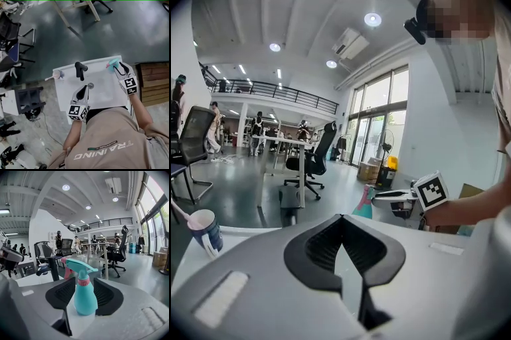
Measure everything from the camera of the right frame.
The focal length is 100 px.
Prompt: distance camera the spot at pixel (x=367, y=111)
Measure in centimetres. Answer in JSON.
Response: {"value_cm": 395}

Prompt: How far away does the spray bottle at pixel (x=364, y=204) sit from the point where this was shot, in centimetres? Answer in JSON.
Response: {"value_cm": 29}

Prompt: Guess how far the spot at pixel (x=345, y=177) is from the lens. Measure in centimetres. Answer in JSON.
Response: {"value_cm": 272}

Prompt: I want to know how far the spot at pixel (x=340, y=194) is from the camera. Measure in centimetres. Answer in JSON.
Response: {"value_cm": 166}

